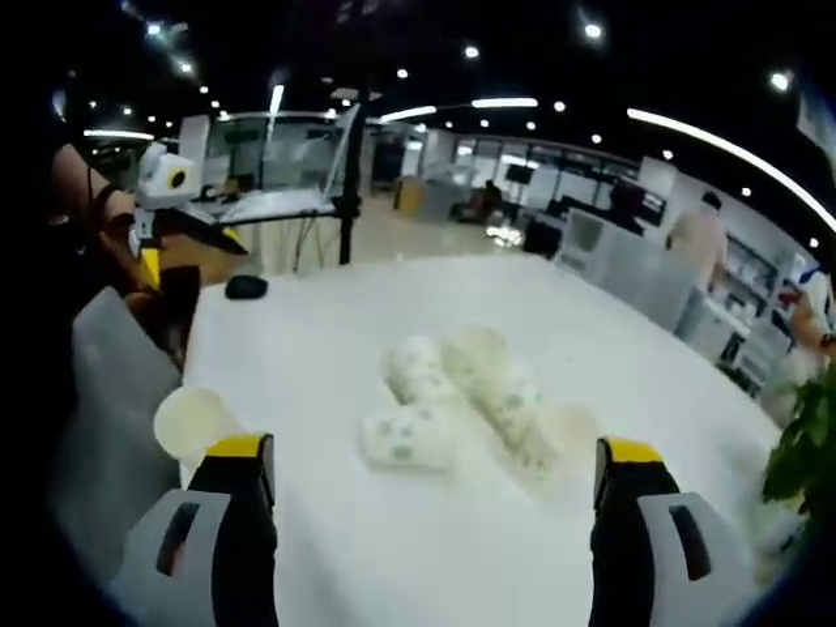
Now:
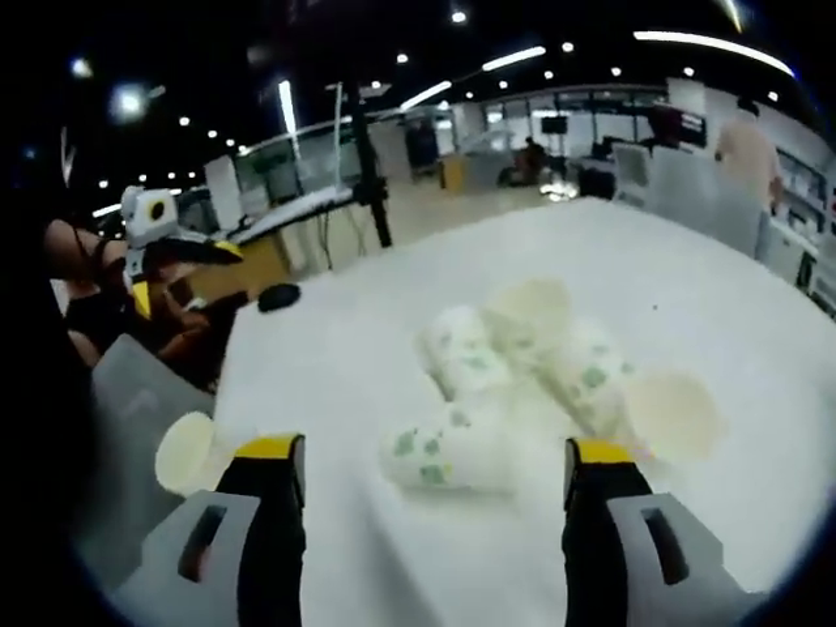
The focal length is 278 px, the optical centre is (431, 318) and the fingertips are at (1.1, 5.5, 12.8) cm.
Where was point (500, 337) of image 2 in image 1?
[451, 364]
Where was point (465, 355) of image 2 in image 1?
[426, 372]
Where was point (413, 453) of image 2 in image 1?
[392, 435]
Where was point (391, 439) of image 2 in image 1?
[369, 424]
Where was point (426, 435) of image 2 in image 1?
[402, 423]
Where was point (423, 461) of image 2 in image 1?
[398, 441]
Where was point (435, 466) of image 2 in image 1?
[407, 446]
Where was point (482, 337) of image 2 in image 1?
[438, 362]
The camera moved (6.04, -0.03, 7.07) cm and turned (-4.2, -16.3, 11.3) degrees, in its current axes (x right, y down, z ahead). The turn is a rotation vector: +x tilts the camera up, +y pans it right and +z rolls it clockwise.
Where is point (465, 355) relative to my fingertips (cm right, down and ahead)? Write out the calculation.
In image 1: (426, 372)
Lens distortion: small
Without the rotation = (426, 372) rotated by (4.2, 16.3, -11.3) degrees = (515, 345)
Shift in x = 515 - 465 = 50 px
Pixels from centre = 515 - 431 = 84 px
Depth = (focal length * move right - pixels from centre * move ahead) / shift = (278 * 6.04 - 84 * 7.07) / 50 = (1679.12 - 593.88) / 50 = 1085.24 / 50 = 21.7 cm
Right of the camera = (x - centre x) * depth / focal length = (465 - 431) * 21.7 / 278 = 2.7 cm
Down from the camera = (y - centre y) * depth / focal length = (355 - 318) * 21.7 / 278 = 2.9 cm
From the fingertips = (right, down, depth) - fingertips = (2.7, 2.9, 21.7) - (1.1, 5.5, 12.8) = (1.6, -2.6, 8.9) cm
Is that point where the fingertips would close? no
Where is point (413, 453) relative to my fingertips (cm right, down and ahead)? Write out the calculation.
In image 1: (392, 435)
Lens distortion: small
Without the rotation = (392, 435) rotated by (4.2, 16.3, -11.3) degrees = (493, 410)
Shift in x = 493 - 413 = 80 px
Pixels from centre = 493 - 431 = 62 px
Depth = (focal length * move right - pixels from centre * move ahead) / shift = (278 * 6.04 - 62 * 7.07) / 80 = (1679.12 - 438.34) / 80 = 1240.78 / 80 = 15.5 cm
Right of the camera: about -1.0 cm
Down from the camera: about 8.2 cm
From the fingertips = (right, down, depth) - fingertips = (-1.0, 8.2, 15.5) - (1.1, 5.5, 12.8) = (-2.1, 2.7, 2.7) cm
Is that point where the fingertips would close? no
